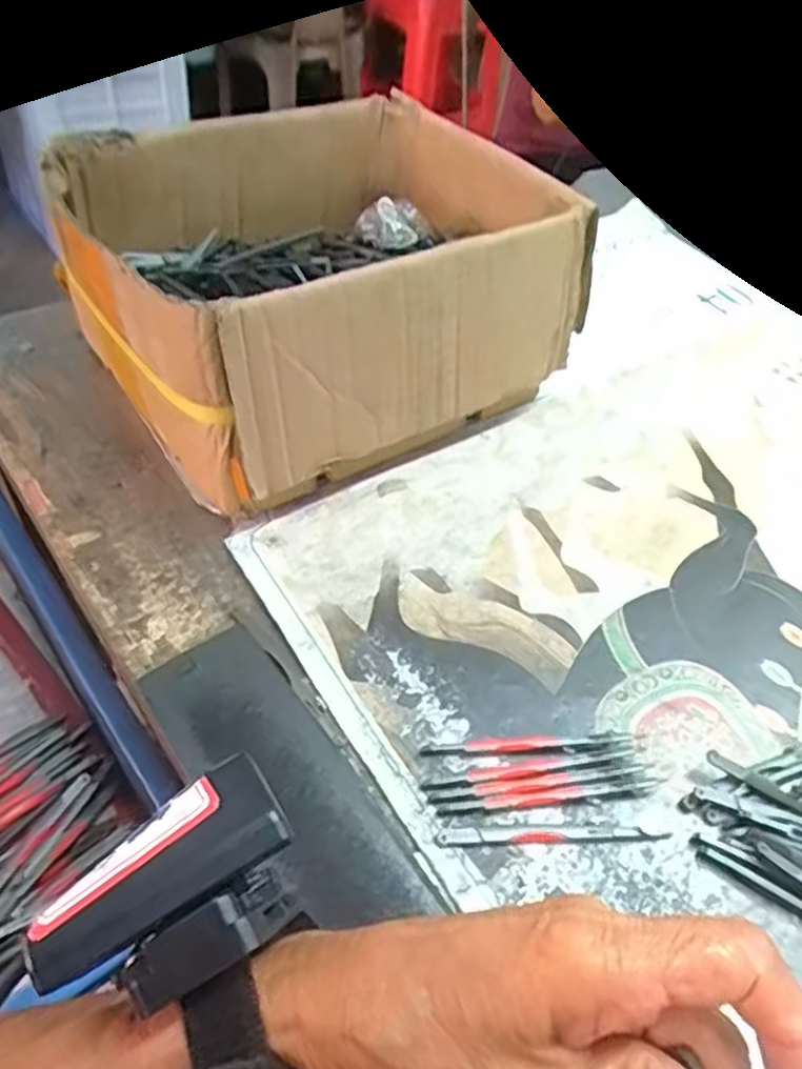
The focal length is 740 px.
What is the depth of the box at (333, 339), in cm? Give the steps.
Endpoints: (48, 218), (598, 218)
True size ~ 37.3 cm
Size in the image = 598 - 48 = 550 px
Depth = focal length * true size / size in the image = 740 * 37.3 / 550 = 50.2 cm
